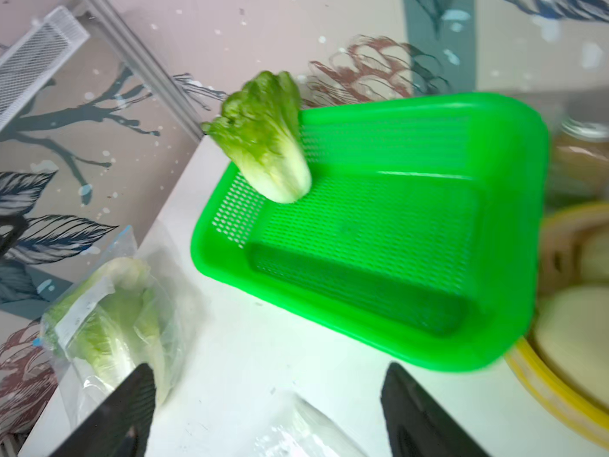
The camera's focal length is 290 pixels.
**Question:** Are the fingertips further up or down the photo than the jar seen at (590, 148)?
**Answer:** down

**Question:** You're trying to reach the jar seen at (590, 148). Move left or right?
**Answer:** right

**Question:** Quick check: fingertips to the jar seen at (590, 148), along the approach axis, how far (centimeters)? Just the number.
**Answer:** 17.2

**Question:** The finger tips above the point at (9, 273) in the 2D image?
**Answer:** no

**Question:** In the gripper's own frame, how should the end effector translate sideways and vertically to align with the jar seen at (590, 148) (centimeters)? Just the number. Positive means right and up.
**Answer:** (26.3, 2.5)

